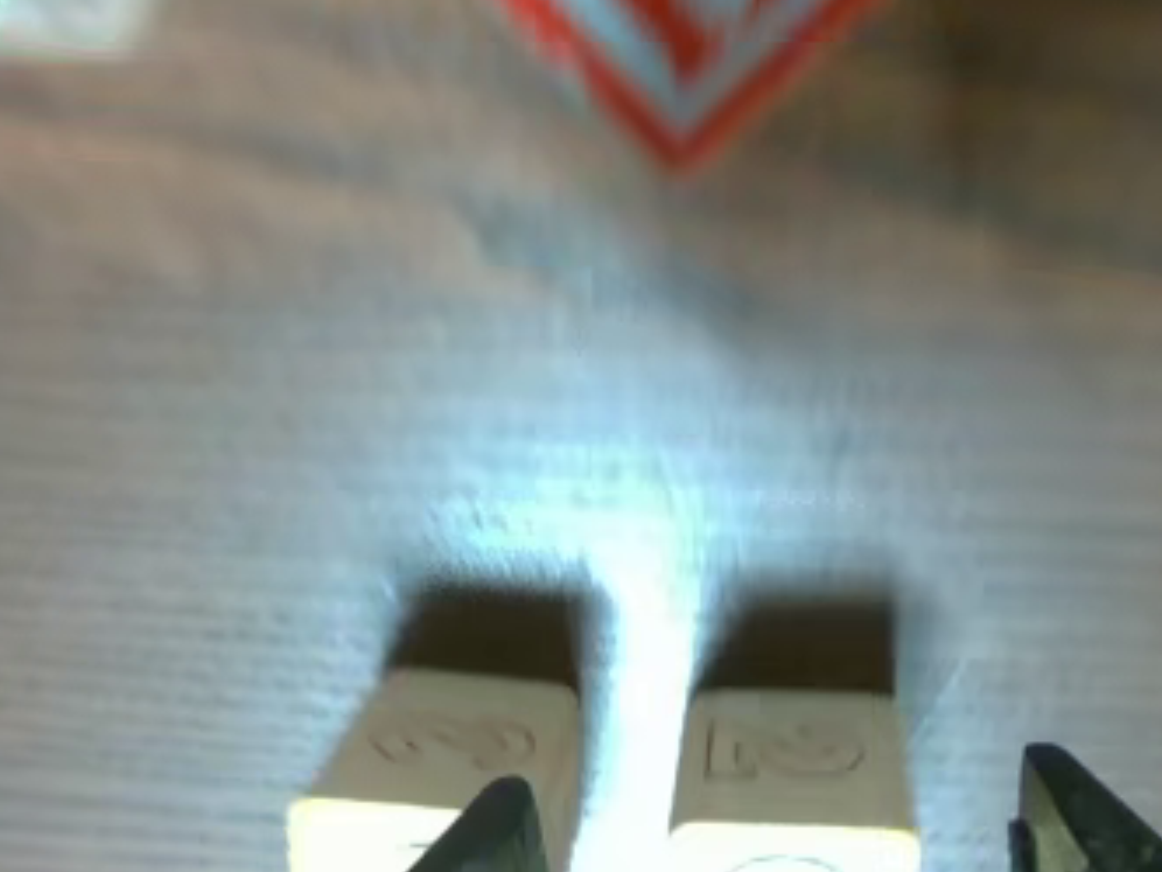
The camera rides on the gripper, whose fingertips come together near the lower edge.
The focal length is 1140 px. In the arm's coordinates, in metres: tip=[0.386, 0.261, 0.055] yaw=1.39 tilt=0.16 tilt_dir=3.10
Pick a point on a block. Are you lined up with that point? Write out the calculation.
Block: at (796, 849)
Going straight down, the gripper lands at: (760, 578)
Gap right in the image ≈ 0.005 m
Gap up in the image ≈ -0.023 m
Image right, in the arm's axes = (cos(yaw), sin(yaw)) = (cos(1.39), sin(1.39)) = (0.180, 0.984)
Image up, in the arm's axes = (-sin(yaw), cos(yaw)) = (-0.984, 0.180)
Move = gap right × image right + gap up × image up = 0.005 × (0.180, 0.984) + (-0.023) × (-0.984, 0.180) = (0.024, 0.001) m
New position = tip + move = (0.386, 0.261) + (0.024, 0.001) = (0.410, 0.262) m
Distance to move = √(0.024² + 0.001²) = 0.024 m
Lined up (within 0.02 m)? 0.024 ≥ 0.02, so no
